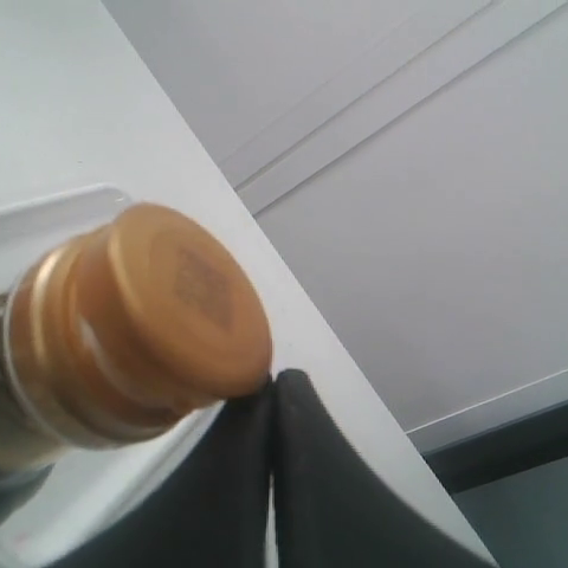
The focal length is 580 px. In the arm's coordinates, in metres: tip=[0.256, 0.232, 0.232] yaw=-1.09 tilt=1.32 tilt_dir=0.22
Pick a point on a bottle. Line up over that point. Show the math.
Bottle: pixel (135, 328)
Spot straight below the gripper: left of the image
Error right in the image ≈ -0.038 m (as if seen from straight overhead; perspective puts the point's pixel right of the landing spot)
Error up in the image ≈ -0.004 m
Image right, in the arm's axes = (cos(yaw), sin(yaw)) = (cos(-1.09), sin(-1.09)) = (0.462, -0.887)
Image up, in the arm's axes = (-sin(yaw), cos(yaw)) = (0.887, 0.462)
Move = error right × image right + error up × image up = -0.038 × (0.462, -0.887) + (-0.004) × (0.887, 0.462) = (-0.021, 0.032) m
Target = tip + move = (0.256, 0.232) + (-0.021, 0.032) = (0.235, 0.264) m
Length of the move = √((-0.021)² + 0.032²) = 0.038 m
Lined up before moving (within 0.02 m)? 0.038 ≥ 0.02, so no
